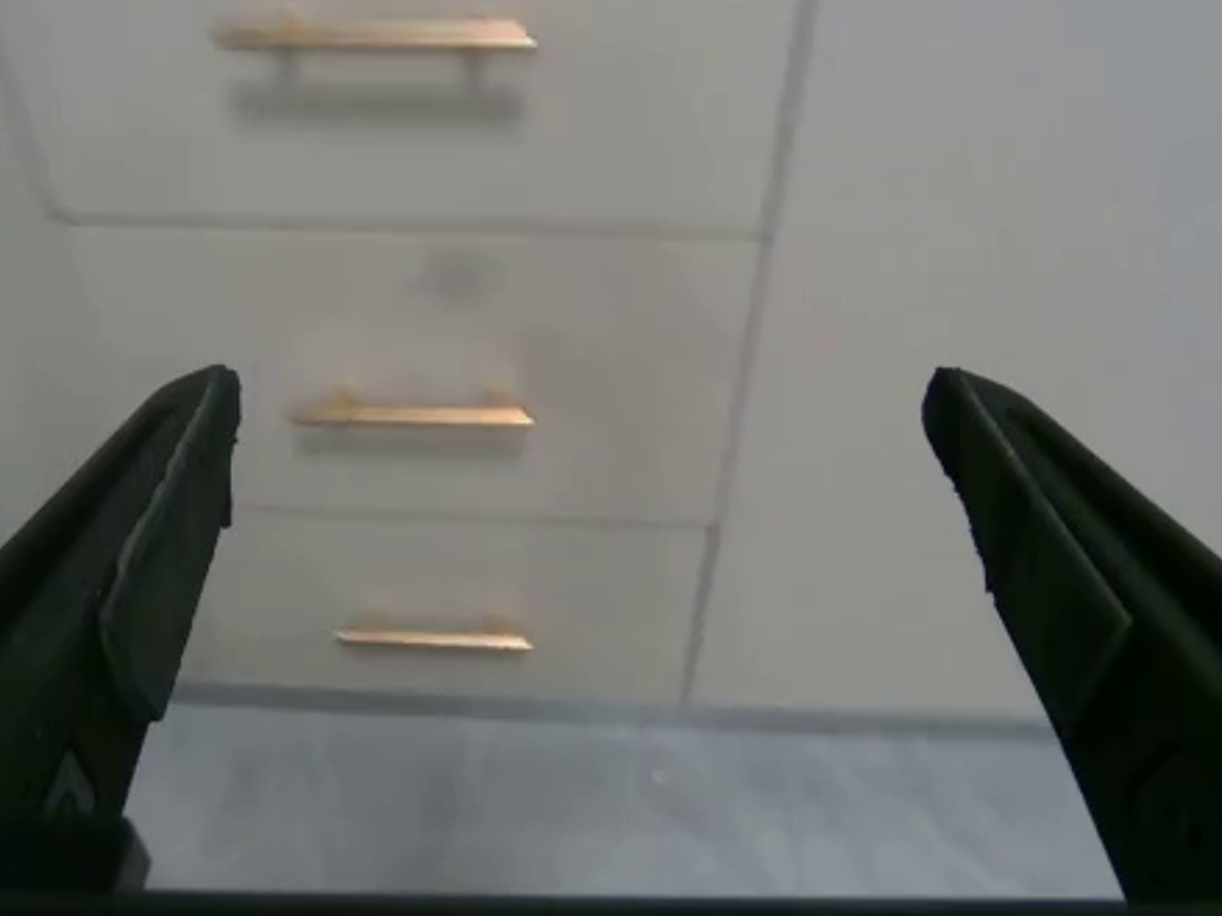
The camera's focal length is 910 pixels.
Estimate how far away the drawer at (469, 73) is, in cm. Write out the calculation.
Physical size ~ 38.8 cm
Edges: (9, 73), (783, 73)
Size in the image = 783 - 9 = 774 px
Distance from the camera = focal length * physical size / size in the image = 910 * 38.8 / 774 = 45.6 cm
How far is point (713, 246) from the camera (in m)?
0.509
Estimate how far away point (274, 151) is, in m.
0.479
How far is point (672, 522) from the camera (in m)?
0.643
